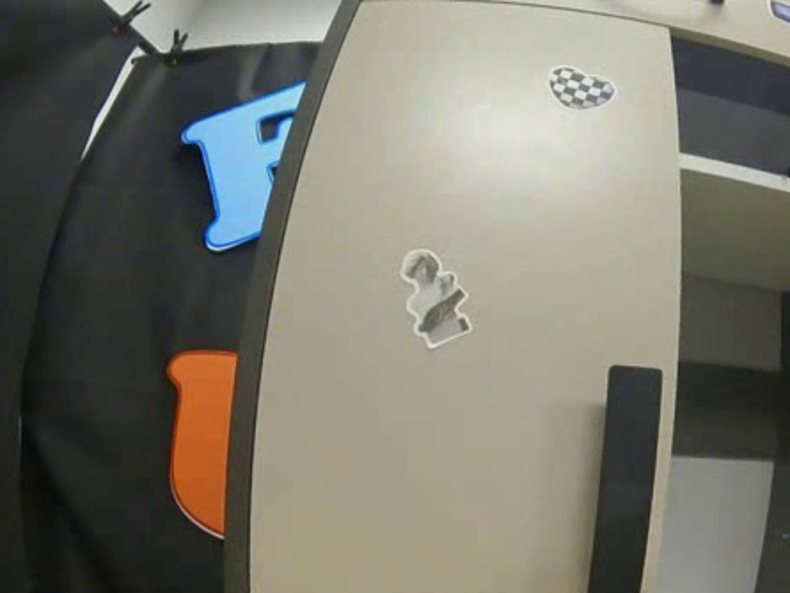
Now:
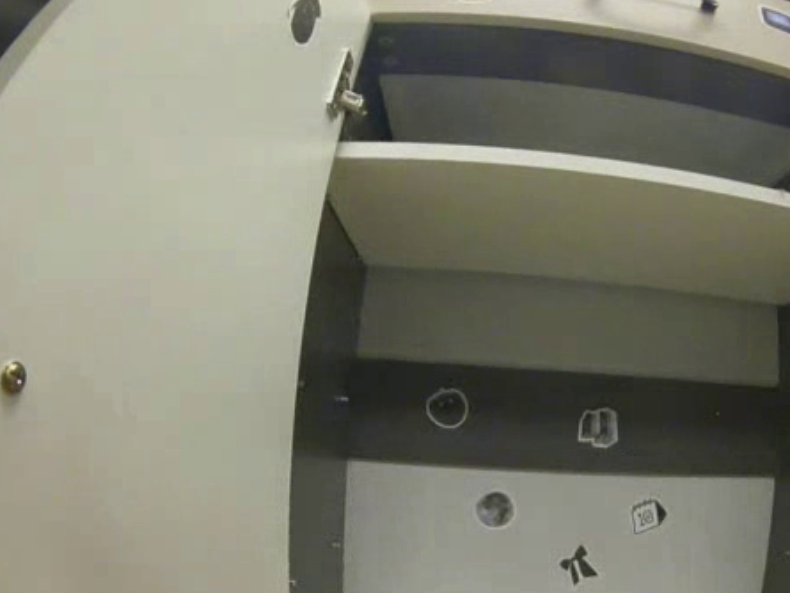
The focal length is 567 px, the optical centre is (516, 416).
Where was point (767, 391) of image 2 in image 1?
[768, 376]
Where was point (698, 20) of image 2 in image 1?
[708, 11]
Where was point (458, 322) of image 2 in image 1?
hidden
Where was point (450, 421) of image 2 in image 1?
hidden
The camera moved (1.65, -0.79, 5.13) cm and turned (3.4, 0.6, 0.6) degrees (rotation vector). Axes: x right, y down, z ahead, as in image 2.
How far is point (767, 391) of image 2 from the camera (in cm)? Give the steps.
In image 1: (768, 376)
Lens distortion: too large to triangulate
Estimated depth ~ 53.6 cm
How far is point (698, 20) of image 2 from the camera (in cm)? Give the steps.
In image 1: (708, 11)
Lens distortion: too large to triangulate
Estimated depth ~ 30.2 cm
